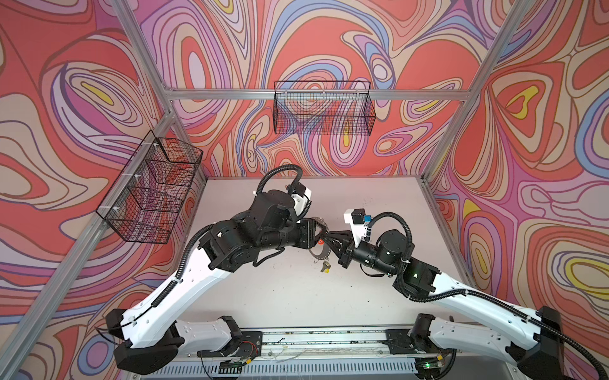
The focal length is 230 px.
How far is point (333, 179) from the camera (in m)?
1.29
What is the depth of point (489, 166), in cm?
84.9
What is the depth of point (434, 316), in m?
0.66
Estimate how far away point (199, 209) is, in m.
1.11
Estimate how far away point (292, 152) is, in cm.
116.9
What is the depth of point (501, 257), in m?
0.80
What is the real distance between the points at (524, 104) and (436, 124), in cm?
35.8
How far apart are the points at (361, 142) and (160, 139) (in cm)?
85.0
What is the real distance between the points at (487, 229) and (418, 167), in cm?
49.9
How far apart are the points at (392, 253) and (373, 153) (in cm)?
79.4
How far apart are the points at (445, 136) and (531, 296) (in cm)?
70.6
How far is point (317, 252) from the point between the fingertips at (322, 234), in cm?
6.3
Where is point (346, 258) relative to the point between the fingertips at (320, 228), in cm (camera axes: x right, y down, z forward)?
6.0, 7.0, -3.6
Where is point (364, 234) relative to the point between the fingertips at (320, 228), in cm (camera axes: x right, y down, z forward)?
10.8, 1.3, -2.5
